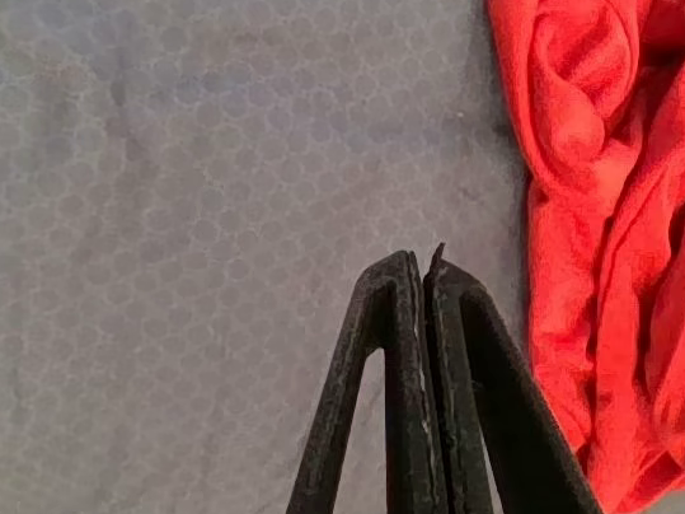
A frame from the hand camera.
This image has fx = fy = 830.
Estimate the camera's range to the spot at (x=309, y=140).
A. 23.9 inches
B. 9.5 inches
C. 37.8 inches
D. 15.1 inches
B
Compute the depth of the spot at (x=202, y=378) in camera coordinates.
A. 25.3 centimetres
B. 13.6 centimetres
A
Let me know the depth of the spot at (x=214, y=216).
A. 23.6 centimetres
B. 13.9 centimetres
A
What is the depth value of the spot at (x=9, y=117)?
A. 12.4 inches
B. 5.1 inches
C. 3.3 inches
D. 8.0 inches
D
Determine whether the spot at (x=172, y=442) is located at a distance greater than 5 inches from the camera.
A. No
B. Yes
B
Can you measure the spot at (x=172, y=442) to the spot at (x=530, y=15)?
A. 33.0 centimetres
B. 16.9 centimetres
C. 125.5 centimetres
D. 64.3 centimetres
B
